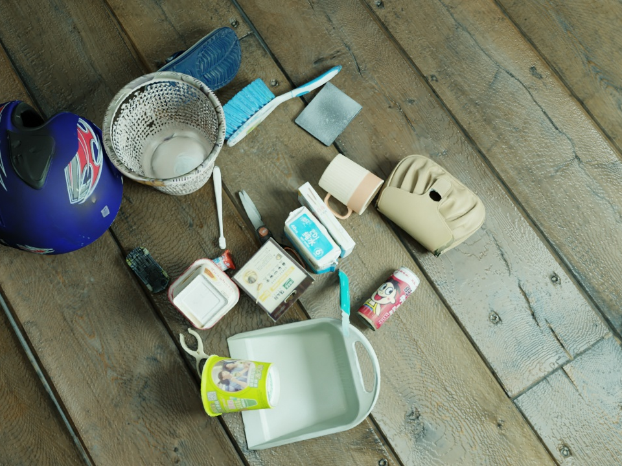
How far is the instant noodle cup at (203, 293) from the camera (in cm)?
112.5
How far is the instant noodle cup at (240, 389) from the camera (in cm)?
109.0
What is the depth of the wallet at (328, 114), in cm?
128.0
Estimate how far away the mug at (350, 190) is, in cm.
121.3
